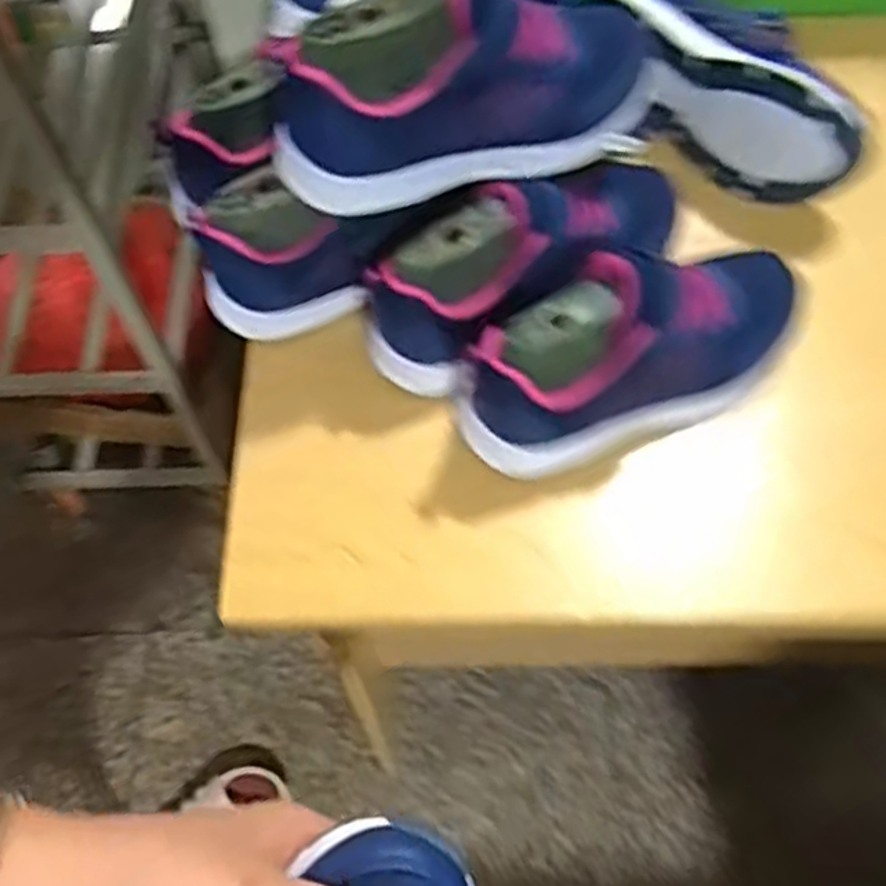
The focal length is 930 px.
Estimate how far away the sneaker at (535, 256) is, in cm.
53.2
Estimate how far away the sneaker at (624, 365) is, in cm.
50.0
